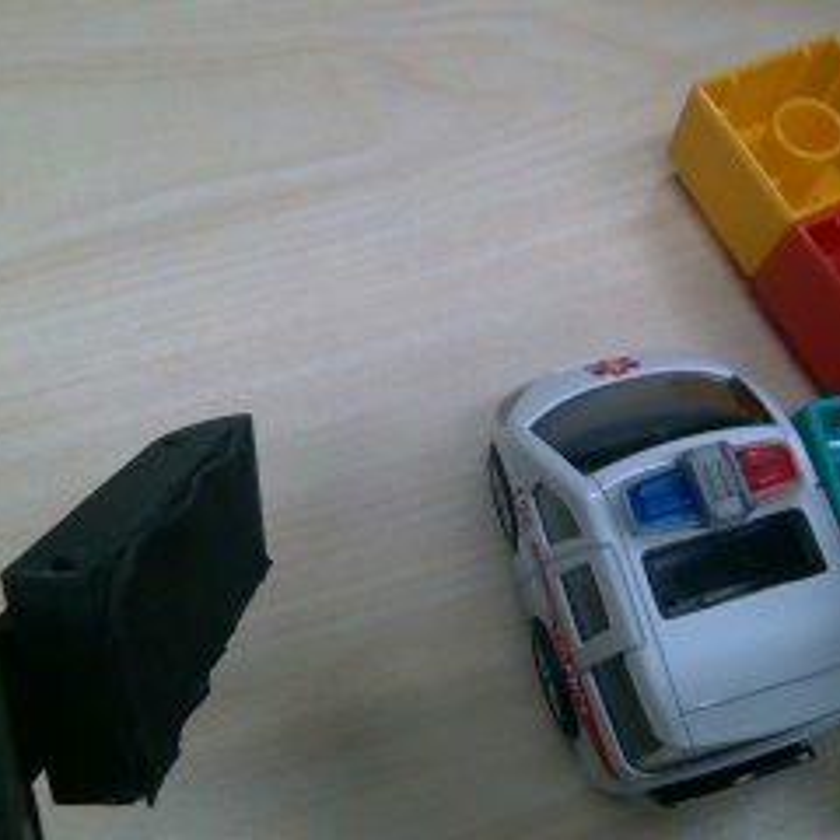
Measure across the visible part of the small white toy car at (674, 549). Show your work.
True size ≈ 6.0 cm
Edges: (612, 361), (750, 776)
Size in pixels = √((750 - 612)² + (776 - 361)²) = 437 px
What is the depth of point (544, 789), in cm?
11.4
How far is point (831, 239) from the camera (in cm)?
12.8
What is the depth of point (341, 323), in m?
0.140
